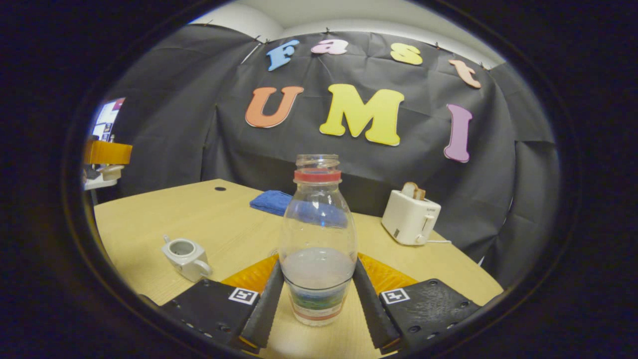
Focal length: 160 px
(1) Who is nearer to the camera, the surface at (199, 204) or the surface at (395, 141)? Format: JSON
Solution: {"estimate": "surface at (199, 204)"}
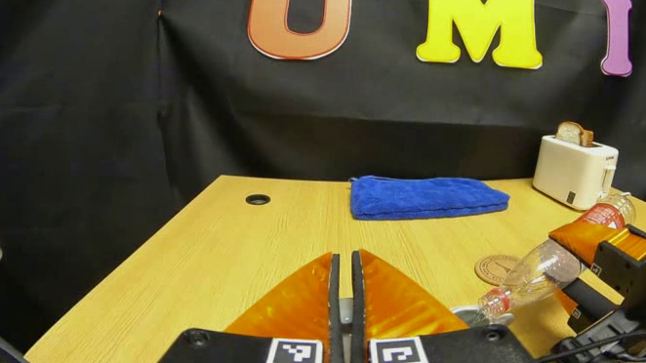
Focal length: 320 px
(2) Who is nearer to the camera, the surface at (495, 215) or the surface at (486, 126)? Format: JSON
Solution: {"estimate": "surface at (495, 215)"}
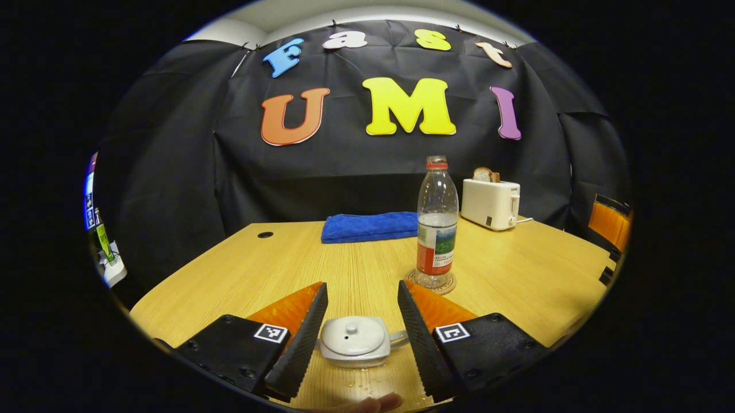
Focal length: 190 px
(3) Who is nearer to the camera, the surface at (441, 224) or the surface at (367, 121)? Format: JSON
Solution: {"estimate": "surface at (441, 224)"}
